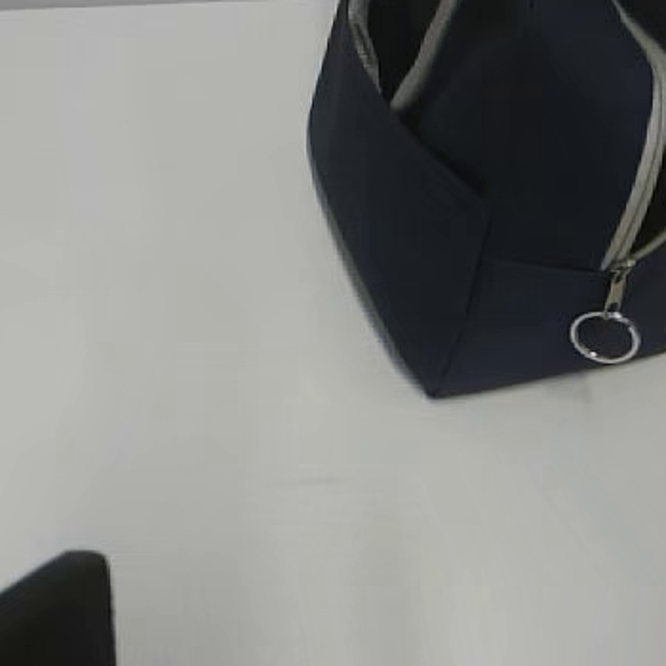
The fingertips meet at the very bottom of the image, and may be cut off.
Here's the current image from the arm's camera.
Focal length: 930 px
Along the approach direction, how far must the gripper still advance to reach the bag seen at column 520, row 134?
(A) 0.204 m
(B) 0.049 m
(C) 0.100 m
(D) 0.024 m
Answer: A
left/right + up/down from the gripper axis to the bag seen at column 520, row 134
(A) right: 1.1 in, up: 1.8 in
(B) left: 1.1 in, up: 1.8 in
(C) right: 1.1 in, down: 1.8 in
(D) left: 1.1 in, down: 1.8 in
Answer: A
